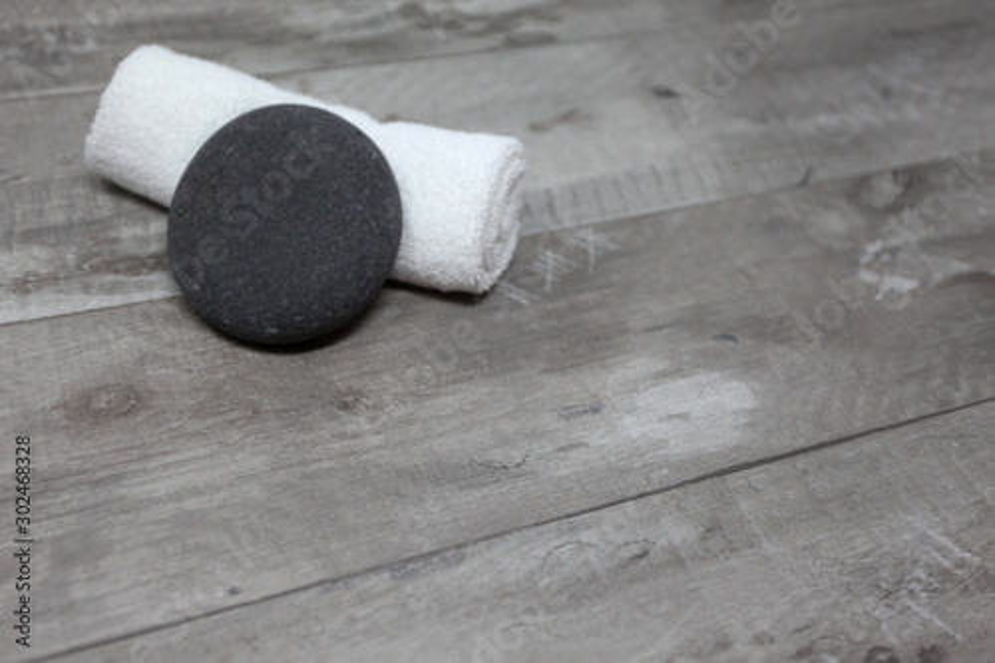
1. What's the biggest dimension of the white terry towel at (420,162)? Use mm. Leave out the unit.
155
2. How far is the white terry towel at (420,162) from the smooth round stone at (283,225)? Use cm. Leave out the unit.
5.8
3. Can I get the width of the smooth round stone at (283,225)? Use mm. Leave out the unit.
77
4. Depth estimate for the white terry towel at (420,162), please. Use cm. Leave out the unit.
56.8
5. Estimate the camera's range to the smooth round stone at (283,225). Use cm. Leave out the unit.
54.2
